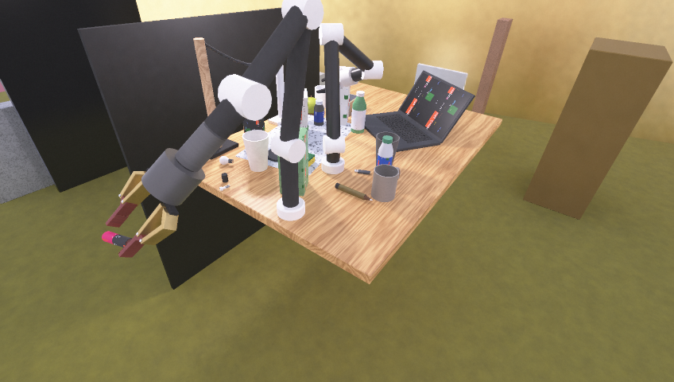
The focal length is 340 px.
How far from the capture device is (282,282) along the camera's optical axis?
1.785m

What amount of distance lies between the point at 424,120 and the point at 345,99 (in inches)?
13.24

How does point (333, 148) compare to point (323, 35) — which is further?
point (333, 148)

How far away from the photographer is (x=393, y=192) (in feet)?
3.147

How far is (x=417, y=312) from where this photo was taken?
5.471 feet

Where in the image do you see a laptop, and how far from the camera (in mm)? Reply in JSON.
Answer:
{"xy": [423, 114], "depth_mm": 1387}

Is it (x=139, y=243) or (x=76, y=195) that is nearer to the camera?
(x=139, y=243)

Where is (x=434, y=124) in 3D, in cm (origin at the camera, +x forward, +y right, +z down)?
(132.4, 38.4, -26.2)

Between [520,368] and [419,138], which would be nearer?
[419,138]

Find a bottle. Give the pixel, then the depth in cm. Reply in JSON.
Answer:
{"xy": [319, 113], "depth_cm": 134.8}

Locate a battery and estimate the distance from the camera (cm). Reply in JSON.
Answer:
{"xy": [115, 239], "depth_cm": 56.3}

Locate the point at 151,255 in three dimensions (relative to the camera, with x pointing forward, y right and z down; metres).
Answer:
(1.902, -1.051, 0.362)

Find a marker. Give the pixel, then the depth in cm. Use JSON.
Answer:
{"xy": [352, 192], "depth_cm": 97.6}

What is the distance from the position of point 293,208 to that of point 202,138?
0.382 m

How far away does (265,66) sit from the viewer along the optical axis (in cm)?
54.4

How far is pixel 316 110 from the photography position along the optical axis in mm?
1342

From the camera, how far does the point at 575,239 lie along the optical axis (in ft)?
7.119

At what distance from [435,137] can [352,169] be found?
41.0 centimetres

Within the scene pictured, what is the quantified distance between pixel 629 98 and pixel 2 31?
3488 mm

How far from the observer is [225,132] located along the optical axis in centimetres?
52.6

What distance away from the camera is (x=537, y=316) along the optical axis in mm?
1678
